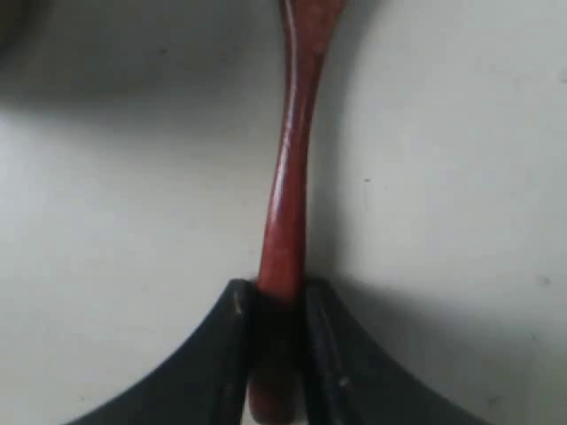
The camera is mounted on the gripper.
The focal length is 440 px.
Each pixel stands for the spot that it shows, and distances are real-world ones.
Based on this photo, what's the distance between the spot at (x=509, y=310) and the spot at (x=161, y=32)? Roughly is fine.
Taking depth into account, the spot at (x=509, y=310) and the spot at (x=161, y=32) are 5in apart.
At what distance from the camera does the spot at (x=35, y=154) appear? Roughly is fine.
The depth of the spot at (x=35, y=154) is 5in.
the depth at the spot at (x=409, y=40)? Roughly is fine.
The spot at (x=409, y=40) lies at roughly 5in from the camera.
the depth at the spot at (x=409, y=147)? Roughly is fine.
The camera sees the spot at (x=409, y=147) at a depth of 5in.
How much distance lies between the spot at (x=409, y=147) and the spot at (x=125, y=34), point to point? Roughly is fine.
Measured point to point, the spot at (x=409, y=147) and the spot at (x=125, y=34) are 3in apart.
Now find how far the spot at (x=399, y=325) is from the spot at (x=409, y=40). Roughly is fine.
The spot at (x=409, y=40) and the spot at (x=399, y=325) sit about 3in from each other.
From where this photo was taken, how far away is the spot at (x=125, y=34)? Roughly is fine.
The image puts the spot at (x=125, y=34) at a depth of 5in.
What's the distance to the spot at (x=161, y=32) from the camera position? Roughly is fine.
The spot at (x=161, y=32) sits 5in from the camera.
